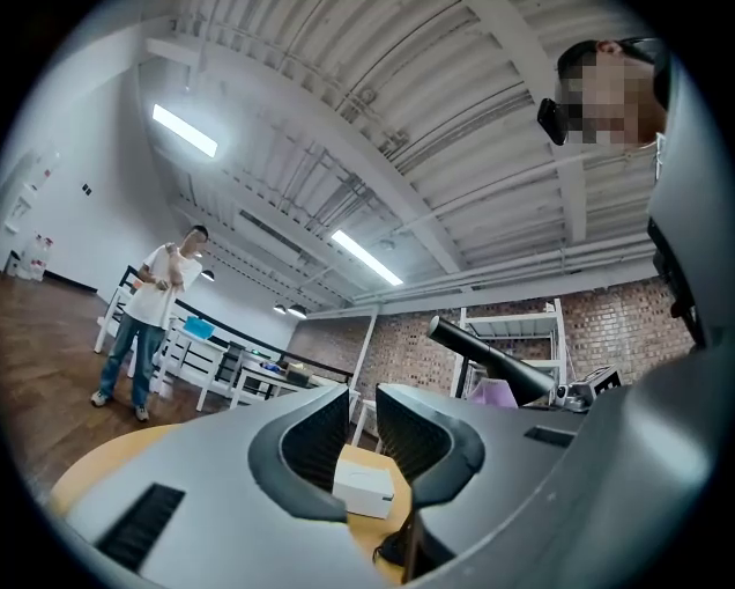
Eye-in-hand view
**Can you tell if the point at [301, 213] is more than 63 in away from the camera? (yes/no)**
Yes

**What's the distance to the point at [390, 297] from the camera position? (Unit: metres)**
About 3.349 m

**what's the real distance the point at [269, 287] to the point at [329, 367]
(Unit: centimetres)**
About 336.5 cm

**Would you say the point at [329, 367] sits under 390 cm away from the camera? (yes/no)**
Yes

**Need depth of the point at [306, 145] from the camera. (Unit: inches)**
About 60.3 in

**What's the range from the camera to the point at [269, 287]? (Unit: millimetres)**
About 4888 mm

